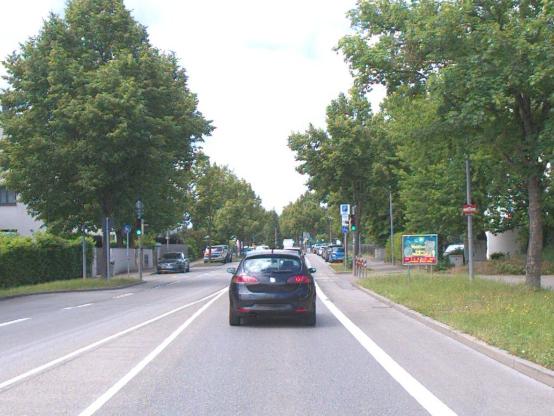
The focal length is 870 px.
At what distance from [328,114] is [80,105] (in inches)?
872

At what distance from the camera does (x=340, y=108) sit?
5536cm

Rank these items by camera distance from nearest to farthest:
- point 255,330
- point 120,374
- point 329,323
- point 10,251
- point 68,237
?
1. point 120,374
2. point 255,330
3. point 329,323
4. point 68,237
5. point 10,251

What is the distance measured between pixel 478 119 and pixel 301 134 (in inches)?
1339

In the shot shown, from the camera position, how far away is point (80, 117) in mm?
35568

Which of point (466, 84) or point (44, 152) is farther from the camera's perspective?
point (44, 152)

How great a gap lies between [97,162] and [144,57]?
4.96m

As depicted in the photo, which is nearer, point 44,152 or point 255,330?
point 255,330

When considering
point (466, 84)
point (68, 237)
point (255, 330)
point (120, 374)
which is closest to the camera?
point (120, 374)

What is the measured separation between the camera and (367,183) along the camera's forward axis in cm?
5291

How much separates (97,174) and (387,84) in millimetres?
15775

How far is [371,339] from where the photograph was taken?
1426 cm

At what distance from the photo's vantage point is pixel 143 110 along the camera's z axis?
36.8 metres

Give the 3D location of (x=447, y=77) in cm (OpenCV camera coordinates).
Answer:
(427, -309, 2171)

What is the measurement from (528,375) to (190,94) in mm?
33476

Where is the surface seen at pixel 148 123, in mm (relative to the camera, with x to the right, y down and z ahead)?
(-5784, -3639, 39425)

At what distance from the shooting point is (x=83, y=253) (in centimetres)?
5057

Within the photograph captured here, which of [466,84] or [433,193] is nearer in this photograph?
[466,84]

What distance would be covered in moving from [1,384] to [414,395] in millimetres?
4543

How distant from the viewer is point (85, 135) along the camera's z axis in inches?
1492

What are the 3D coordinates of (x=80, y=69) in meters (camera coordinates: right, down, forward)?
(-8.20, -5.49, 36.60)

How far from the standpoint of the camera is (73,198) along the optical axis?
37.5m

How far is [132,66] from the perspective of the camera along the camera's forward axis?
37.7m
